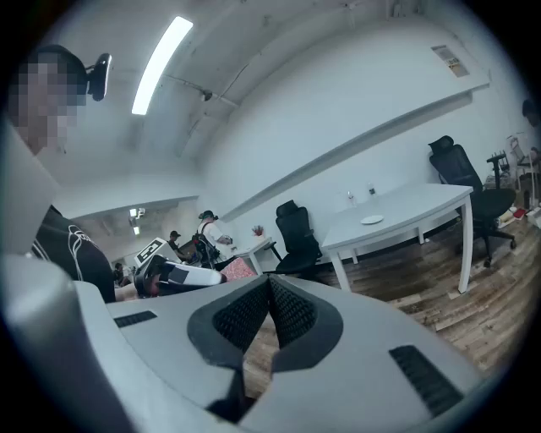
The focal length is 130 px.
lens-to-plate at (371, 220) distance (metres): 0.72
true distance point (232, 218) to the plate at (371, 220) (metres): 2.33
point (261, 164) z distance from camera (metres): 1.80
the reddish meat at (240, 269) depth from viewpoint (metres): 0.17
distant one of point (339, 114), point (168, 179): point (168, 179)
